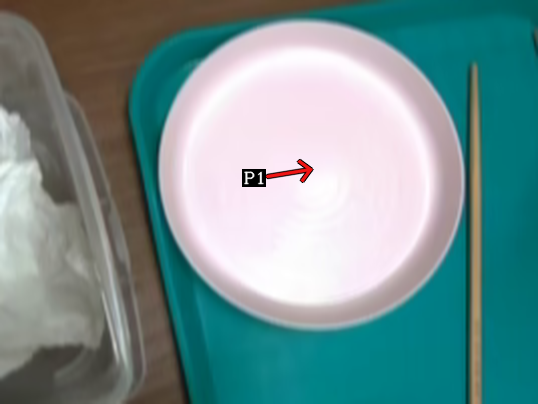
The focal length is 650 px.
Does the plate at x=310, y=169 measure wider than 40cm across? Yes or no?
No
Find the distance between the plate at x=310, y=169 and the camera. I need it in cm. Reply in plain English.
I'd say 40.8cm.
